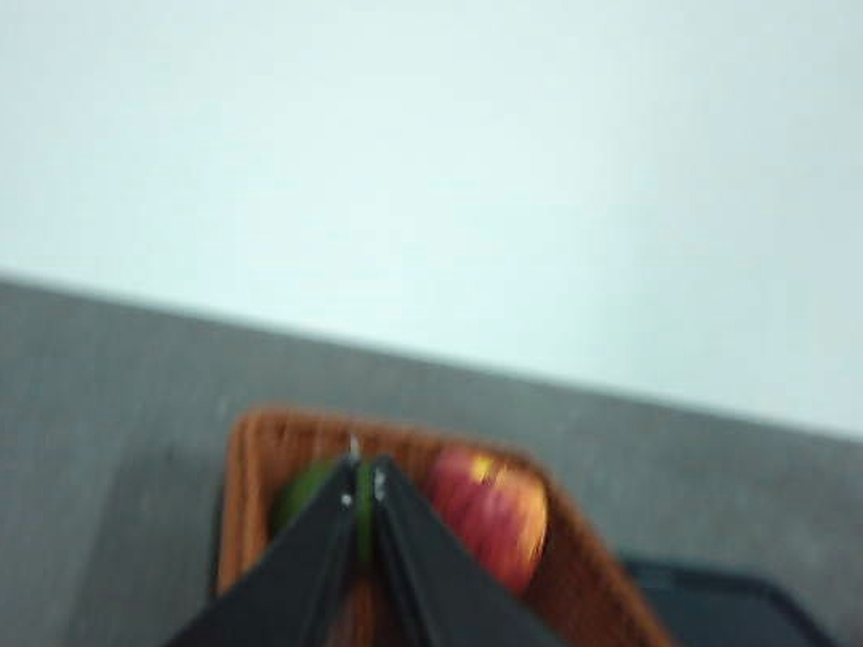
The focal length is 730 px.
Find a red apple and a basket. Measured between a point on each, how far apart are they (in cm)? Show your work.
Red apple: pixel (490, 502), depth ≈ 36.8 cm
Basket: pixel (580, 593), depth ≈ 36.5 cm
Gap across the image ≈ 6.3 cm
Depth gap = 36.8 - 36.5 = 0.3 cm
Total distance = sqrt(gap across the image^2 + depth gap^2) = sqrt(6.3^2 + 0.3^2) = 6.3 cm
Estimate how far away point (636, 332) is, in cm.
83.4
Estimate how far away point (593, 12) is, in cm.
70.4
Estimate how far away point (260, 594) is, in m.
0.08
